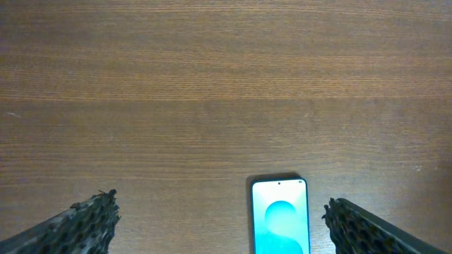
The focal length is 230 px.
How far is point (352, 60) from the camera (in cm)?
32.3
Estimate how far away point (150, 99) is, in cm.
29.9
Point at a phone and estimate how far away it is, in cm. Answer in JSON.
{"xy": [280, 214], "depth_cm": 30.0}
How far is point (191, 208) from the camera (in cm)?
30.0
